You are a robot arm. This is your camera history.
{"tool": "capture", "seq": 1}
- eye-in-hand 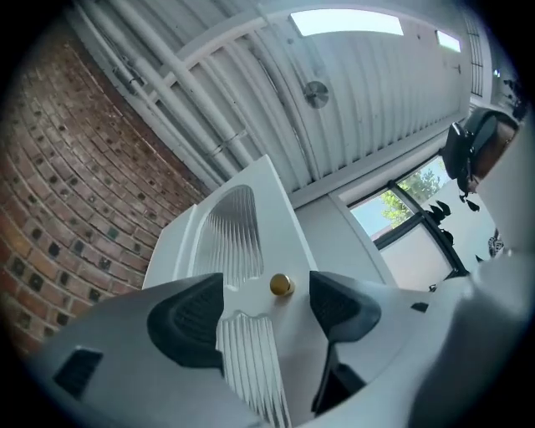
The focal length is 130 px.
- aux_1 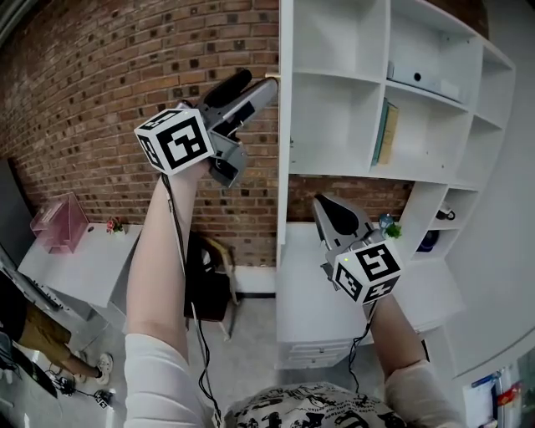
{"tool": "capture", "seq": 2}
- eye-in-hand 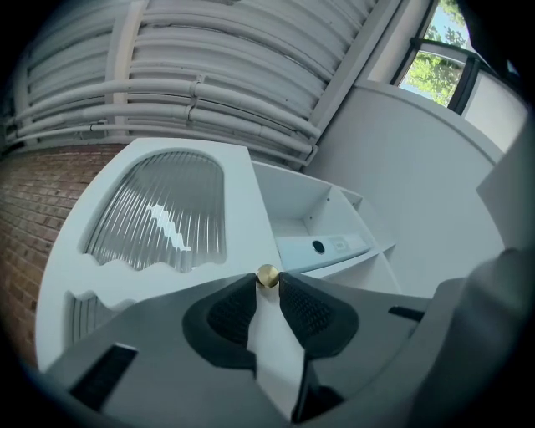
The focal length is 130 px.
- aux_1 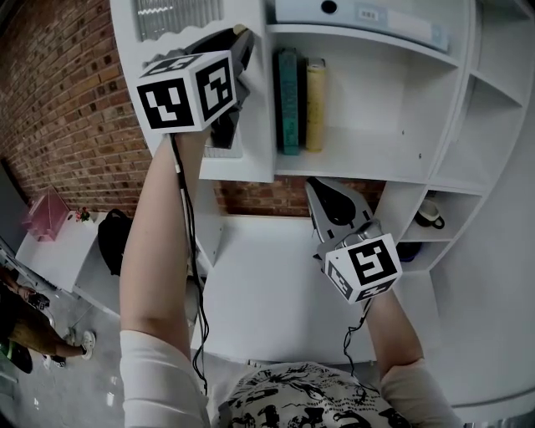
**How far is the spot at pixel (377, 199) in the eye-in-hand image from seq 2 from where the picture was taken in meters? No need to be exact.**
It's 0.7 m away.

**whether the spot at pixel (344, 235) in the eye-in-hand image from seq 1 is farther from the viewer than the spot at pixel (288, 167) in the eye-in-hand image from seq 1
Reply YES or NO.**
NO

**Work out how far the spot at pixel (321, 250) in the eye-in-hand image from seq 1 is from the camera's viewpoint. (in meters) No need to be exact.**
About 1.3 m.

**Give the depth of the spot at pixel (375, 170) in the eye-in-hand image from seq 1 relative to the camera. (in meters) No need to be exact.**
Somewhere near 1.4 m.

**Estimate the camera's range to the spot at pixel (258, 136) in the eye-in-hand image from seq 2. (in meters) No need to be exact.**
0.8 m from the camera.

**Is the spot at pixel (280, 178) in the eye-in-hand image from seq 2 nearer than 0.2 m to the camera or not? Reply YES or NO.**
NO

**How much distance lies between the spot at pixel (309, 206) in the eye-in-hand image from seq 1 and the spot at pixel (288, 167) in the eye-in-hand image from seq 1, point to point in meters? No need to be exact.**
Estimated: 0.6 m.

